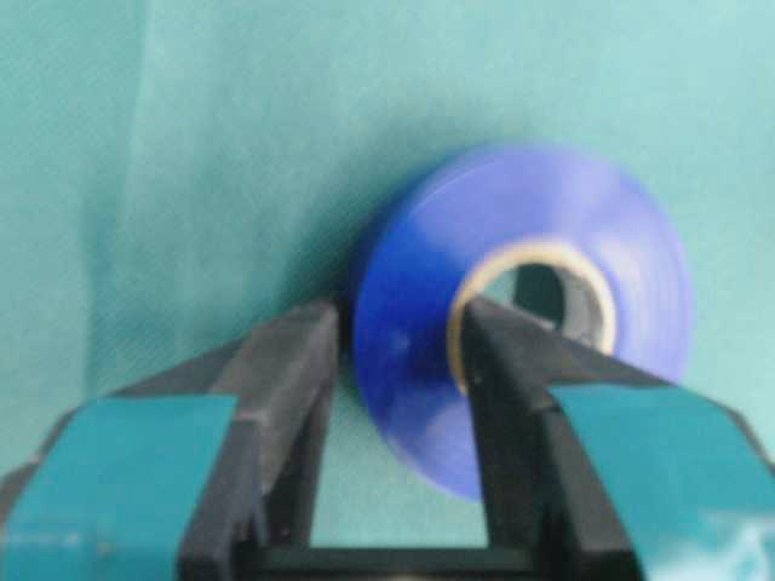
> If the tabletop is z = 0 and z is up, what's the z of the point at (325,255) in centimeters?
Roughly 0.0 centimeters
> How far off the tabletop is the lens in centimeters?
Roughly 16.1 centimeters
